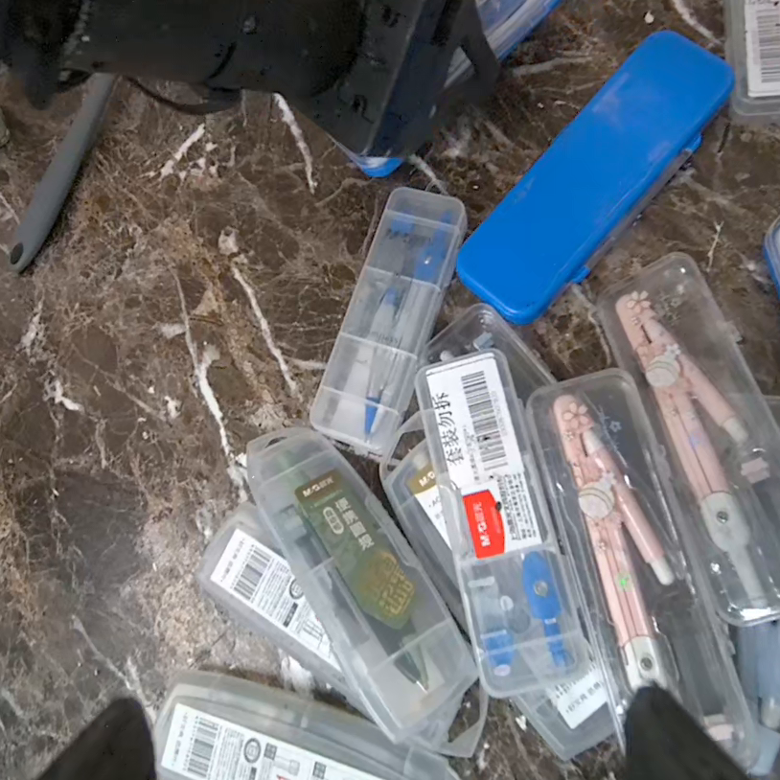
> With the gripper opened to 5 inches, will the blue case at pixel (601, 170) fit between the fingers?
yep
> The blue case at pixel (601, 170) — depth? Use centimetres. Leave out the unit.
31.1
